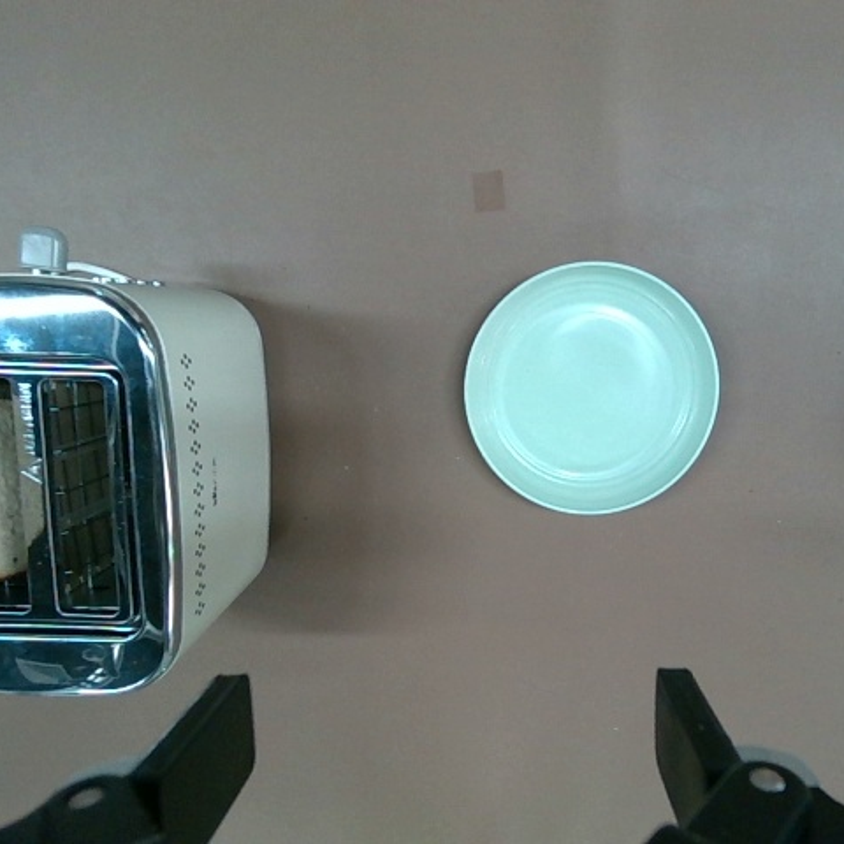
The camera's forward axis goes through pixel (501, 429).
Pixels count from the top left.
Operator: Report the 3D vector pointing from the gripper's fingertips to the toaster. Axes: x right, y down, z forward. Units: mm.
Robot: (-193, -90, 207)
